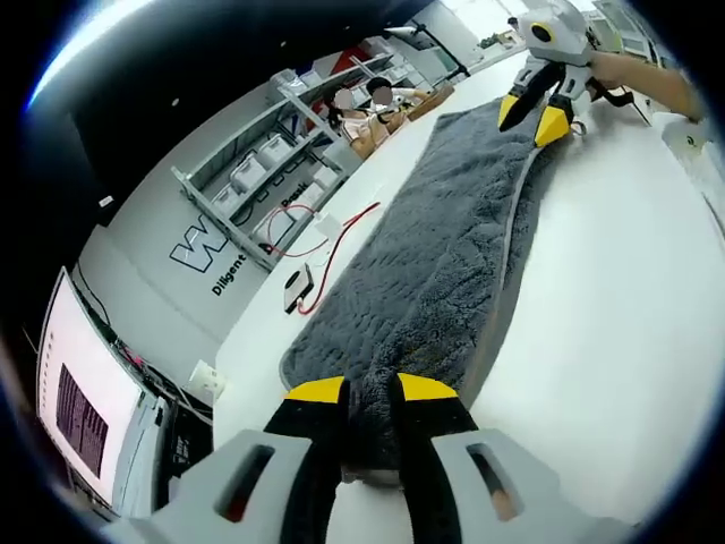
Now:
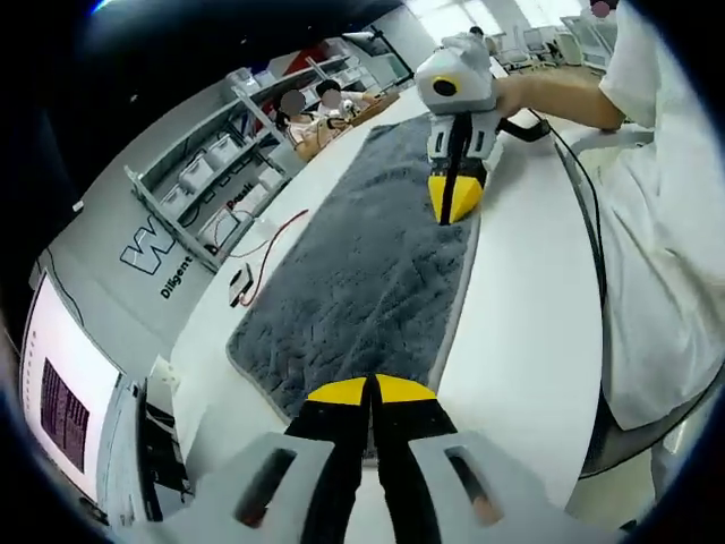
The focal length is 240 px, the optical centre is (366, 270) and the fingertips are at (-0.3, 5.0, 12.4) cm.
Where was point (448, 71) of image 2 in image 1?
[544, 20]
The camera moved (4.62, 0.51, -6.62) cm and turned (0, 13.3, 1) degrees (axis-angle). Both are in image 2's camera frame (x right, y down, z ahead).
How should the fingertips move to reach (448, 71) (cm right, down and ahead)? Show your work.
Match in image 1: (544, 20)
Lens distortion: too large to triangulate
Depth by eye ≈ 15.5 cm
Right of the camera ≈ 7.6 cm
Down from the camera ≈ -18.4 cm
Offset = (right, down, depth) - fingertips = (7.6, -18.4, 15.5) - (-0.3, 5.0, 12.4) = (7.9, -23.4, 3.1) cm
Between the fingers? no
